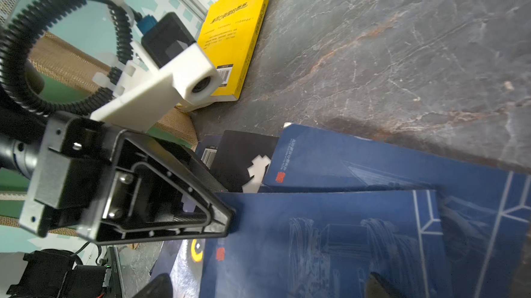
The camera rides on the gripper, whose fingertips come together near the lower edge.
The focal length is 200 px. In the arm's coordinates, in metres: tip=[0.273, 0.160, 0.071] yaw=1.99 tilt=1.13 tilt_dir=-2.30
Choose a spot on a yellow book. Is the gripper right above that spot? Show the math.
Yellow book: at (232, 41)
Where the gripper would land: (295, 290)
Gap right in the image ~ -0.106 m
Gap up in the image ~ 0.342 m
Image right, in the arm's axes = (cos(yaw), sin(yaw)) = (cos(1.99), sin(1.99)) = (-0.407, 0.913)
Image up, in the arm's axes = (-sin(yaw), cos(yaw)) = (-0.913, -0.407)
Move = gap right * image right + gap up * image up = -0.106 * (-0.407, 0.913) + 0.342 * (-0.913, -0.407) = (-0.269, -0.236) m
Goal = tip + move = (0.273, 0.160) + (-0.269, -0.236) = (0.004, -0.076) m
Distance to move = sqrt((-0.269)**2 + (-0.236)**2) = 0.358 m
Lined up (within 0.02 m)? 0.358 >= 0.02, so no
